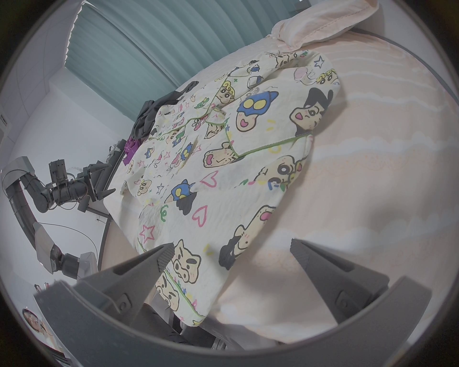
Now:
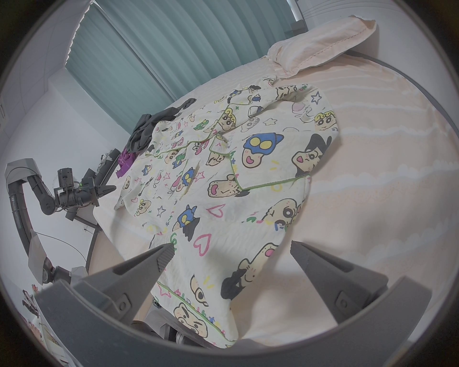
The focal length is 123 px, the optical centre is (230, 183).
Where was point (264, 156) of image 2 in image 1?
[259, 116]
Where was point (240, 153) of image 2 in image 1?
[233, 118]
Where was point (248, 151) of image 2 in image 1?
[241, 114]
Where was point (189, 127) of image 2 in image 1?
[190, 107]
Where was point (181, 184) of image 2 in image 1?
[179, 159]
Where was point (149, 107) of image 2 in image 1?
[152, 95]
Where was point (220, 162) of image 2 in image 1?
[217, 133]
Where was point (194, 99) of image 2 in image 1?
[197, 82]
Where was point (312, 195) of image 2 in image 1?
[315, 157]
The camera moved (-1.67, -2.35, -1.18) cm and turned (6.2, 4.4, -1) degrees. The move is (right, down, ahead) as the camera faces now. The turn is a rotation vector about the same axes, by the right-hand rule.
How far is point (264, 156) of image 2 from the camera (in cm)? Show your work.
Same point in image 1: (259, 116)
Lens distortion: too large to triangulate
Depth ~ 13.2 cm
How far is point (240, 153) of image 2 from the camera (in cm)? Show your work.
Same point in image 1: (233, 118)
Lens distortion: too large to triangulate
Depth ~ 15.4 cm
